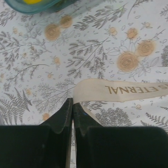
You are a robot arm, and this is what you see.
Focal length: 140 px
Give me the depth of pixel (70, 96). The depth is 32.3 cm.
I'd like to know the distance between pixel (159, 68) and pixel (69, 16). ~21.4 cm
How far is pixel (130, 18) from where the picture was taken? Roughly 27.2 cm from the viewpoint.
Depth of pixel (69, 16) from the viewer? About 30.3 cm.
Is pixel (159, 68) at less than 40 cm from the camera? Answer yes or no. Yes.
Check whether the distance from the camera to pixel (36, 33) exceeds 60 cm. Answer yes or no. No.
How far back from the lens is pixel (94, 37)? Looks like 29.4 cm.
